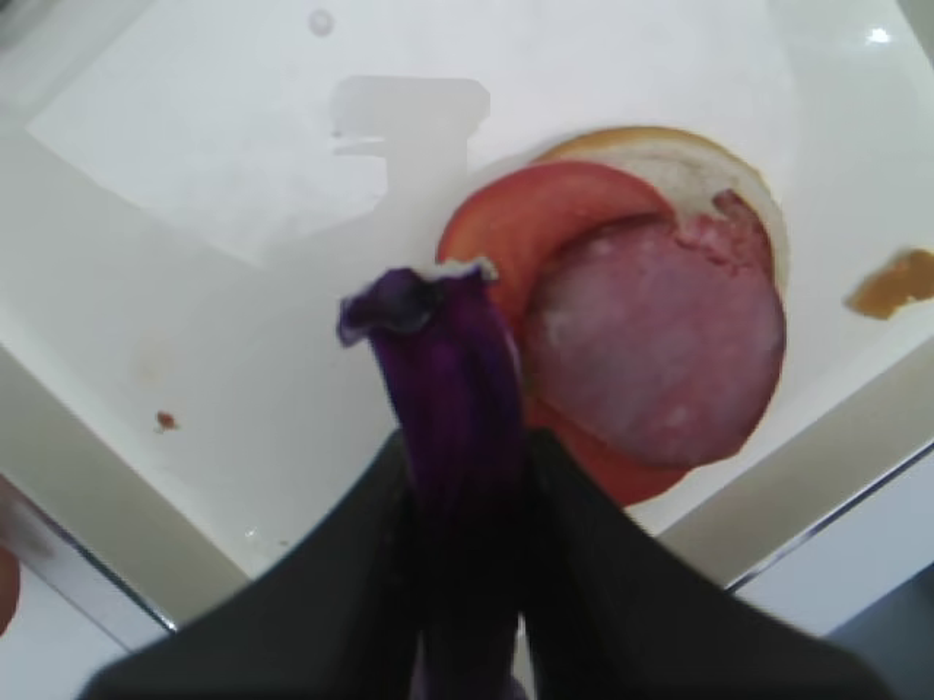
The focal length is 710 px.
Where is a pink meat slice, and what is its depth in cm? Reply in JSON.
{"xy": [653, 343], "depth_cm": 16.5}
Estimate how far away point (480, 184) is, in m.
0.188
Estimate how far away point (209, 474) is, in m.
0.206
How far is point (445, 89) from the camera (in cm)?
18.1
